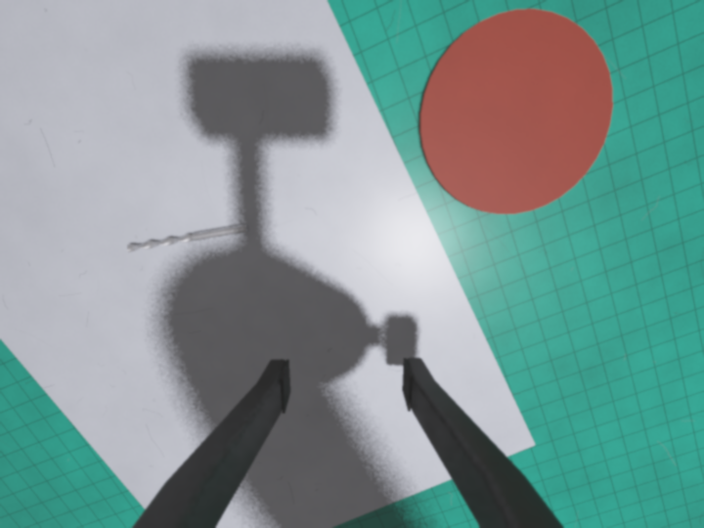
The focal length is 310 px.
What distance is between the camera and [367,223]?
17.6 cm

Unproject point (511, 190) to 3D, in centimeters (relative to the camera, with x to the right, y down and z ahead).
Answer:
(8.5, -3.9, 16.7)

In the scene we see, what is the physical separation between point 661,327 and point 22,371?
39.6 centimetres

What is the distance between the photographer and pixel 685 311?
0.19 meters

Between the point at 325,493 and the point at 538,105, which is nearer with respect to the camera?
the point at 538,105

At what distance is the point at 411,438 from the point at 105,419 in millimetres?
202

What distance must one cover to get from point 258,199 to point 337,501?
21.1 cm

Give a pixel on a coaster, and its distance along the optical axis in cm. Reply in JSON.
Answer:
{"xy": [515, 111], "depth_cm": 15.8}

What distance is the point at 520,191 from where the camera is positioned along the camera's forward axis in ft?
0.55

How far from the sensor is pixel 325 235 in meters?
0.18

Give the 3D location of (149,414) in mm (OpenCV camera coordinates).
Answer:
(-133, 98, 206)

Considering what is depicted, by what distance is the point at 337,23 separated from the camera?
0.503ft

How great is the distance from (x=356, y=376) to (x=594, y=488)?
0.18m

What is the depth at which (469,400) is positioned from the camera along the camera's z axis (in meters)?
0.20

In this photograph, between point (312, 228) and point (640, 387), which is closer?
point (312, 228)

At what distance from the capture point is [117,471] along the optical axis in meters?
0.22

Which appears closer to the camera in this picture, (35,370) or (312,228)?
(312,228)

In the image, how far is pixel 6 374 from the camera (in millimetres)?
200
